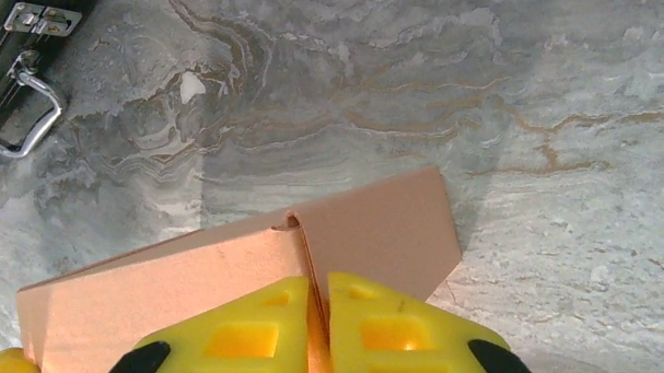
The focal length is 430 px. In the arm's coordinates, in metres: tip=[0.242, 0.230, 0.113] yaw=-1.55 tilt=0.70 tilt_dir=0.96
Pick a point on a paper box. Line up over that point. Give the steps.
Paper box: at (385, 232)
Spot straight below the gripper: (394, 248)
Error right in the picture: about -0.005 m
Error up in the picture: about 0.002 m
Picture right, in the arm's axes = (cos(yaw), sin(yaw)) = (cos(-1.55), sin(-1.55)) = (0.021, -1.000)
Picture up, in the arm's axes = (-sin(yaw), cos(yaw)) = (1.000, 0.021)
Move = error right * picture right + error up * picture up = -0.005 * (0.021, -1.000) + 0.002 * (1.000, 0.021) = (0.002, 0.005) m
Target = tip + move = (0.242, 0.230) + (0.002, 0.005) = (0.244, 0.235) m
Distance to move = sqrt(0.002^2 + 0.005^2) = 0.005 m
Already lined up (within 0.02 m)? 0.005 < 0.02, so yes
